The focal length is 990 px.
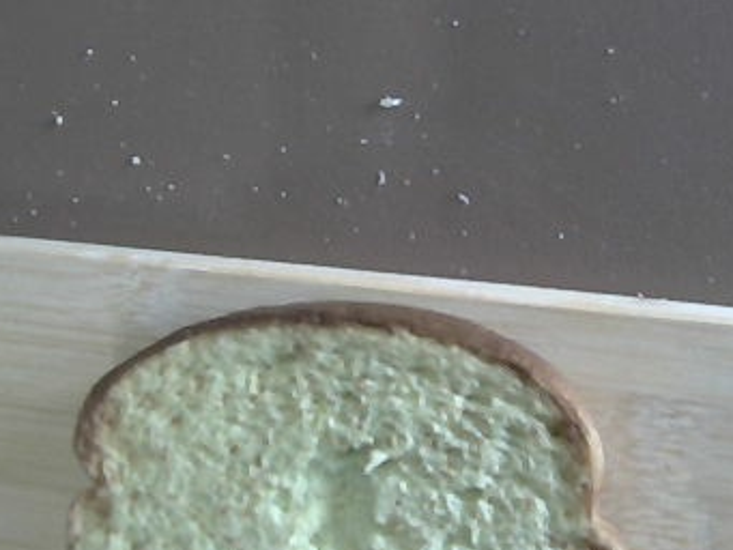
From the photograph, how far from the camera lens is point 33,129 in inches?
9.46

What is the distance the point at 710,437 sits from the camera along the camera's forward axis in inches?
7.64

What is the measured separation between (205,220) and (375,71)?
0.052m

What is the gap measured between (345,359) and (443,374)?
0.063 ft

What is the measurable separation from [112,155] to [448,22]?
8.4 centimetres

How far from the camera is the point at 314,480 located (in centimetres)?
19.8

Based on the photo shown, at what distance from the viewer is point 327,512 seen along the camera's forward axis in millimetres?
198

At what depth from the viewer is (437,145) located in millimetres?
217

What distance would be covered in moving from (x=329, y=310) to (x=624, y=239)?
6.6 centimetres

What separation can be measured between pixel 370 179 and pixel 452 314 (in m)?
0.038

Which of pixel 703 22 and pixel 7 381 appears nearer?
pixel 703 22

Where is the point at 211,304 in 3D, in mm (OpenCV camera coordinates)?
(-33, 6, 217)

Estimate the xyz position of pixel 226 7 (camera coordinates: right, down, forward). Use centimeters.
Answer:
(-3.2, -6.1, 22.5)

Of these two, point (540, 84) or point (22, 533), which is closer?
point (540, 84)

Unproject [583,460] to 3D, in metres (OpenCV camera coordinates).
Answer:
(0.040, 0.034, 0.184)

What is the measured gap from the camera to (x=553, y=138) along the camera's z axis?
0.211 m

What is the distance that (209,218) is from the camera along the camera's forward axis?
232 mm

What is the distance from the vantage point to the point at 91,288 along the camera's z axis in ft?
0.732

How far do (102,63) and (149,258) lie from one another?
0.050 meters

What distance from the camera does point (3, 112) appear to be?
242mm
